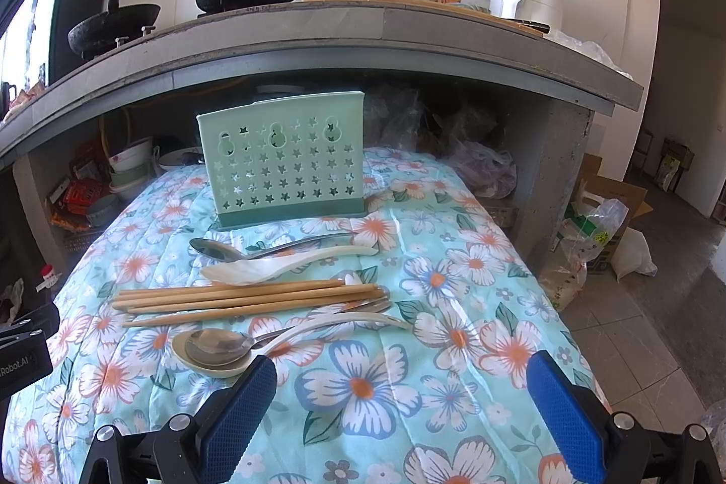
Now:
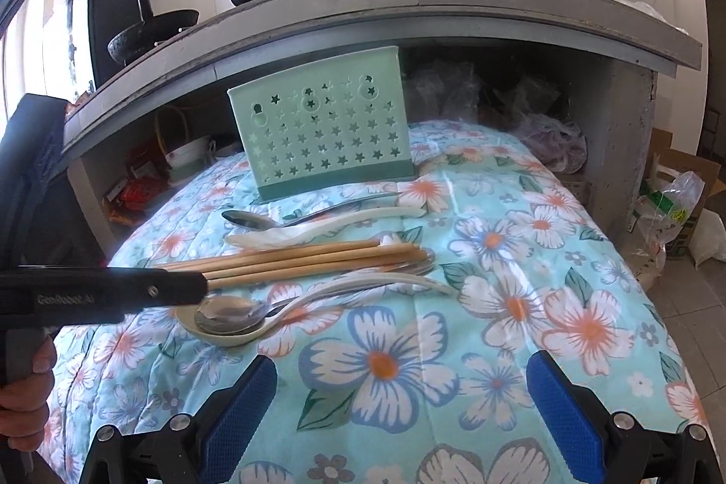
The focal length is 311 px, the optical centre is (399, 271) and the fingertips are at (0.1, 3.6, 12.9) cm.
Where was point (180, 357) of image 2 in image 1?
[178, 389]
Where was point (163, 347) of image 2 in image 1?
[156, 379]
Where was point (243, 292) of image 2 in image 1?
[223, 324]
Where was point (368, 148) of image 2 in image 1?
[325, 186]
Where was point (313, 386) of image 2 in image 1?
[310, 408]
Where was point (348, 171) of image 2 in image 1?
[305, 205]
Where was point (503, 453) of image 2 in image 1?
[460, 446]
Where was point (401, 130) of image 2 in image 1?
[357, 171]
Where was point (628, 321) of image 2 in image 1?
[547, 346]
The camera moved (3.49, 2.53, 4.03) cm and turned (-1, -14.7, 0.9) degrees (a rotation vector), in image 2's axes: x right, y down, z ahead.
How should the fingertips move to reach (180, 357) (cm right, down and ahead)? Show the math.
In image 1: (178, 389)
Lens distortion: significant, but it mostly cancels in the depth
Corrected for the turn = (178, 389) rotated by (1, 14.7, -0.9) degrees = (284, 371)
Parallax in x = 284 − 180 = 104 px
Pixels from centre = 284 − 399 = -115 px
Depth = (focal length × move right − pixels from centre × move ahead) ÷ parallax = (311 × 3.49 − (-115) × 4.03) ÷ 104 = (1085.39 − (-463.45)) ÷ 104 = 1548.84 ÷ 104 = 14.9 cm
Right of the camera ≈ -13.3 cm
Down from the camera ≈ 5.2 cm
Offset = (right, down, depth) − fingertips = (-13.3, 5.2, 14.9) − (0.1, 3.6, 12.9) = (-13.4, 1.6, 2.0) cm
Would closing now pinch that exact spot? no
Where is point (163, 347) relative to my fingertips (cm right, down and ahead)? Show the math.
In image 1: (156, 379)
Lens distortion: significant, but it mostly cancels in the depth
Corrected for the turn = (156, 379) rotated by (1, 14.7, -0.9) degrees = (267, 361)
Parallax in x = 267 − 163 = 104 px
Pixels from centre = 267 − 399 = -132 px
Depth = (focal length × move right − pixels from centre × move ahead) ÷ parallax = (311 × 3.49 − (-132) × 4.03) ÷ 104 = (1085.39 − (-531.96)) ÷ 104 = 1617.35 ÷ 104 = 15.6 cm
Right of the camera ≈ -15.5 cm
Down from the camera ≈ 4.9 cm
Offset = (right, down, depth) − fingertips = (-15.5, 4.9, 15.6) − (0.1, 3.6, 12.9) = (-15.6, 1.3, 2.7) cm
Would closing now pinch that exact spot? no
